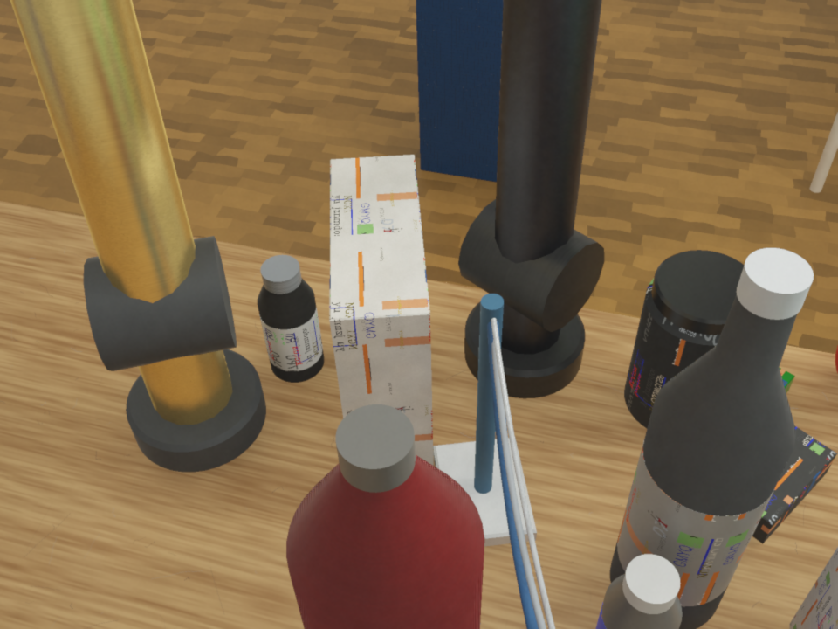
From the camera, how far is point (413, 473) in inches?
13.92

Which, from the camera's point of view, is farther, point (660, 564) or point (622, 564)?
point (622, 564)

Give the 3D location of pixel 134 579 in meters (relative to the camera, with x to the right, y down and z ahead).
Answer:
(-0.202, 0.188, 0.644)

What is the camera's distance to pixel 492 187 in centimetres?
230.5

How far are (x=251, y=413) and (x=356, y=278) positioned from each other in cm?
19.0

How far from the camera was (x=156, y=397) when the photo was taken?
0.68 metres

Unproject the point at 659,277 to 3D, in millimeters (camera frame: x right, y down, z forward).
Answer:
(171, -26, 645)

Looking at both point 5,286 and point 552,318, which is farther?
point 5,286

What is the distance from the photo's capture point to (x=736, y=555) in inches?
21.35

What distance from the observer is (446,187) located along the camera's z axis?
2.31 m

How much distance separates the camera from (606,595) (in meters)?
0.54

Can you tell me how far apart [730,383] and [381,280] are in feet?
0.71

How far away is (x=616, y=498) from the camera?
0.68 m

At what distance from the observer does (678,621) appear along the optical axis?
1.725 feet

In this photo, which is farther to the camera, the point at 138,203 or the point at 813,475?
the point at 813,475

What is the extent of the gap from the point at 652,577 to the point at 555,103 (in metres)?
0.28

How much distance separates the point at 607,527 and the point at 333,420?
231 millimetres

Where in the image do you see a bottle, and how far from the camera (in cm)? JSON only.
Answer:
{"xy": [718, 442], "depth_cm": 46.7}
